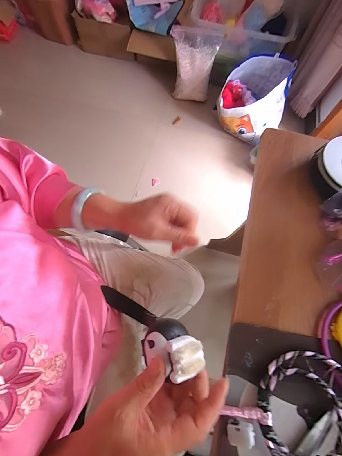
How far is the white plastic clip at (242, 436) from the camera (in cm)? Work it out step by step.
Endpoints: (241, 421), (241, 447)
Physical size ≈ 3.0 cm
Apparent size = 447 − 421 = 26 px
Focal length ≈ 210 px
Depth = focal length × physical size / apparent size = 210 × 3.0 / 26 = 24.2 cm
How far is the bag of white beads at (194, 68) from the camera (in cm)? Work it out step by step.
Endpoints: (198, 27), (198, 102)
Physical size ≈ 41.4 cm
Apparent size = 102 − 27 = 75 px
Depth = focal length × physical size / apparent size = 210 × 41.4 / 75 = 115.9 cm
